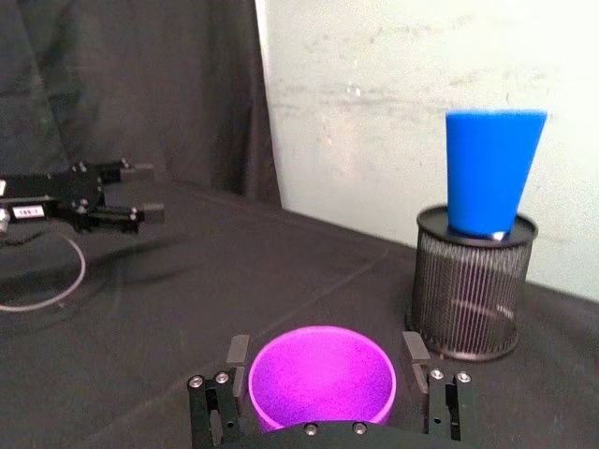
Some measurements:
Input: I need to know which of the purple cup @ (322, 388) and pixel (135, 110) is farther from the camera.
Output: pixel (135, 110)
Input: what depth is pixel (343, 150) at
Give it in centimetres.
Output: 86.9 centimetres
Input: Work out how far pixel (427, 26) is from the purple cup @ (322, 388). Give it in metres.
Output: 0.674 metres
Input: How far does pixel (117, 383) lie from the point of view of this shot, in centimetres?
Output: 26.7 centimetres
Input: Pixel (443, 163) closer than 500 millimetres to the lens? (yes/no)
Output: no
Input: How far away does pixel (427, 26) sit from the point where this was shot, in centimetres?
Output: 64.6 centimetres
